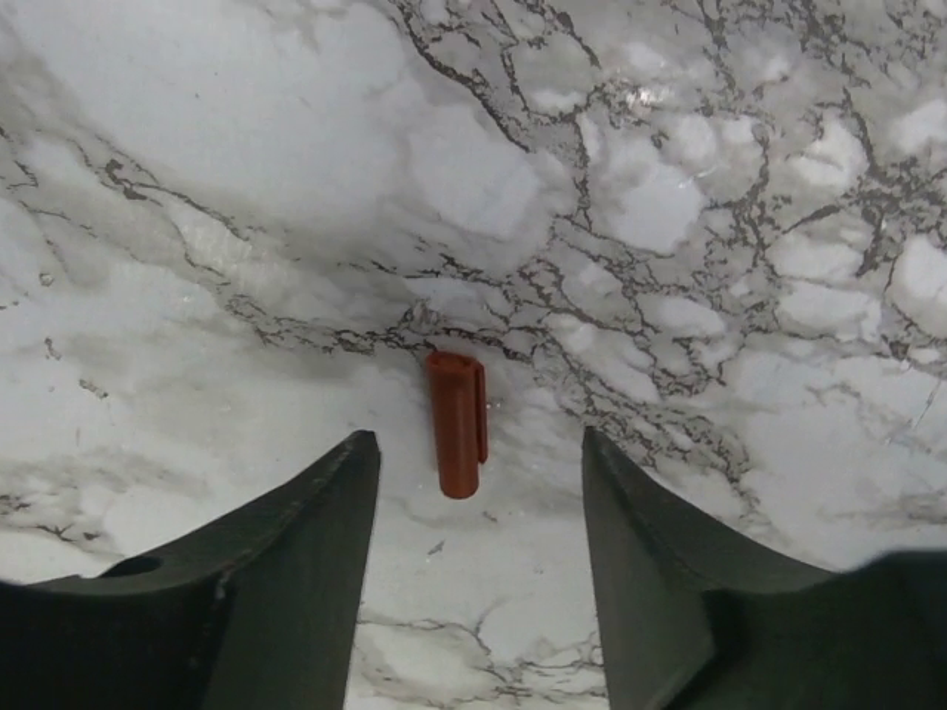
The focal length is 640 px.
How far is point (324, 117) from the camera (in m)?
0.134
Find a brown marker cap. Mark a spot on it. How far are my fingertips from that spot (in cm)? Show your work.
Where the fingertips would meet: pixel (477, 443), depth ~ 14.9 cm
Brown marker cap: pixel (457, 373), depth ~ 16.0 cm
Ahead = object depth - fingertip depth = 16.0 - 14.9 = 1.1 cm
Right of the fingertips ~ -0.6 cm
Down from the fingertips ~ -1.6 cm
Distance = sqrt(ahead**2 + right**2 + down**2) = sqrt(1.1**2 + (-0.6)**2 + (-1.6)**2) = 2.0 cm
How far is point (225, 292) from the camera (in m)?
0.148
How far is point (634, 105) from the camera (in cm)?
14.2
